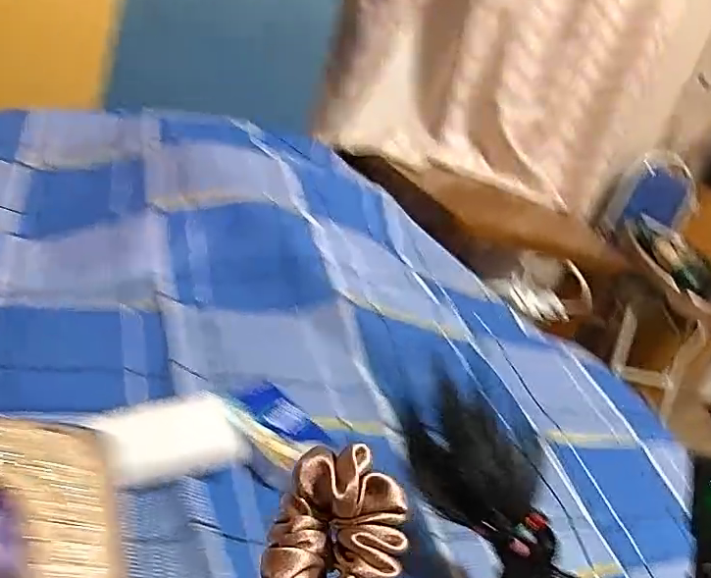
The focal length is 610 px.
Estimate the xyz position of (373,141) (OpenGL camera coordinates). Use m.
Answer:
(0.038, 0.313, -1.246)

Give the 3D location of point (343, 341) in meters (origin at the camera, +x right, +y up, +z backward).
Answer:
(-0.011, -0.049, -0.560)

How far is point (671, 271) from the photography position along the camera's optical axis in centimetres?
162.4

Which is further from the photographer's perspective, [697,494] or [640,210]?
[640,210]

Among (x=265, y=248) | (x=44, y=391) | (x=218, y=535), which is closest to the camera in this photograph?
(x=218, y=535)

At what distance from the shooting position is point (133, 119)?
33.09 inches

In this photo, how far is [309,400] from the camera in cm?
48.0

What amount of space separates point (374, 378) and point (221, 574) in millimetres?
263

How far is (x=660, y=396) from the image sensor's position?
1942 mm

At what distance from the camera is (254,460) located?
1.259 feet

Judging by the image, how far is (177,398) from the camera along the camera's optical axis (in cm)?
42.2

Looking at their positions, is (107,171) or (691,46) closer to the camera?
(107,171)

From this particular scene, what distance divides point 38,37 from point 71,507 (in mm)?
849

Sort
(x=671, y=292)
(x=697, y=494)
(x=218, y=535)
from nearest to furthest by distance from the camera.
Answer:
1. (x=697, y=494)
2. (x=218, y=535)
3. (x=671, y=292)

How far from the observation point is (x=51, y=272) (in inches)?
22.20

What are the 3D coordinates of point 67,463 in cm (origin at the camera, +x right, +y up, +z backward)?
(-12.0, -6.7, -22.1)

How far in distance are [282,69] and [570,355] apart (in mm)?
666

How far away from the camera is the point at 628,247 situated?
1.730m

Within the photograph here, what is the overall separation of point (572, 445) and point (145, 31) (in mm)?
850

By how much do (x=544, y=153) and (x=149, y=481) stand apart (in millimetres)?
1340

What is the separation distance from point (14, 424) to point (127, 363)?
0.696 ft

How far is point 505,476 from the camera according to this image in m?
0.329

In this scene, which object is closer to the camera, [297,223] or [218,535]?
[218,535]
